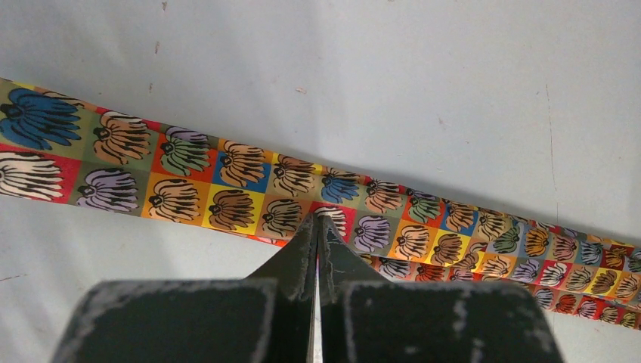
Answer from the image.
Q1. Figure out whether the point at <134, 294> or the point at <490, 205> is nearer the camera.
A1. The point at <134, 294>.

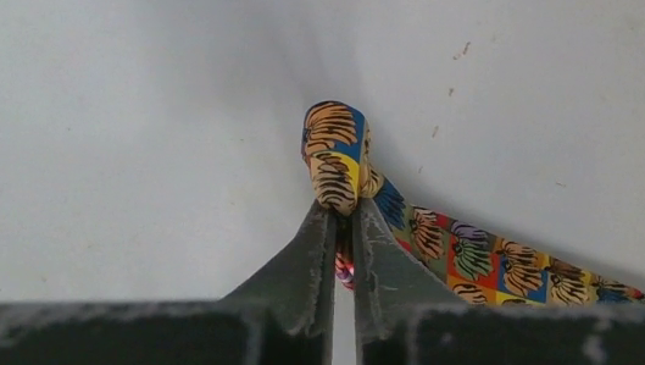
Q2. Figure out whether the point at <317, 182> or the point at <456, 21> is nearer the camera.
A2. The point at <317, 182>.

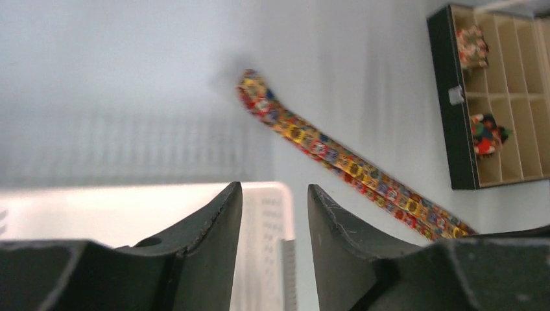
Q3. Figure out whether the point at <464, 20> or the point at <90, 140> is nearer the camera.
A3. The point at <90, 140>.

